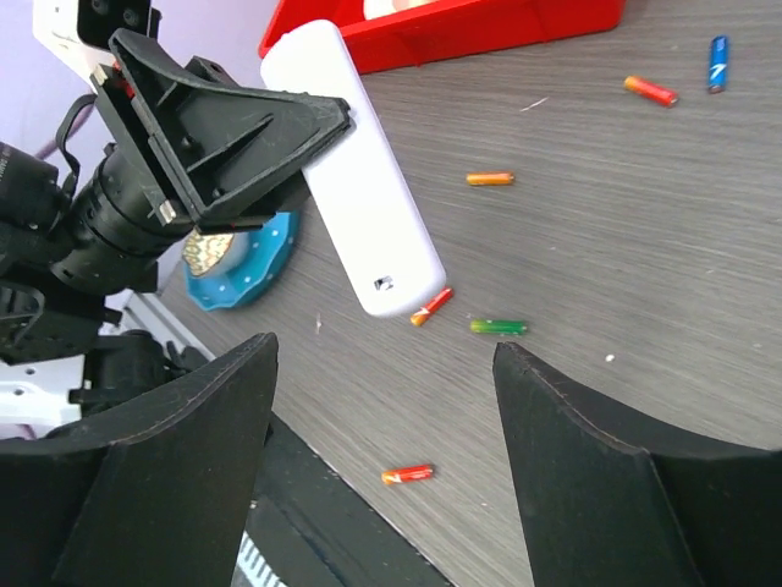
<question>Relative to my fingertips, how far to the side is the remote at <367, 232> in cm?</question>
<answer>Left: 0.9 centimetres.</answer>
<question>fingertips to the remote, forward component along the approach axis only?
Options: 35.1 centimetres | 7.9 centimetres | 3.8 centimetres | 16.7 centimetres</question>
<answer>7.9 centimetres</answer>
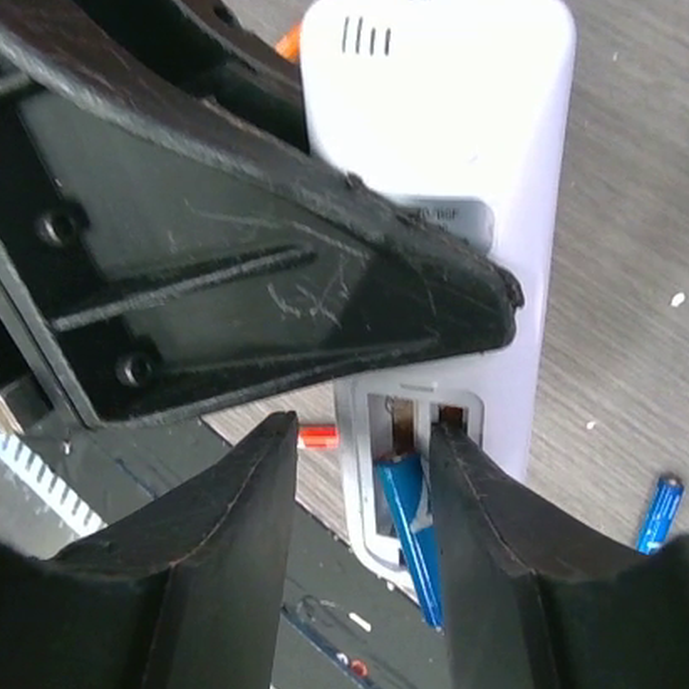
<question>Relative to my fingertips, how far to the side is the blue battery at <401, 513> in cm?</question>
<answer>Right: 0.9 centimetres.</answer>
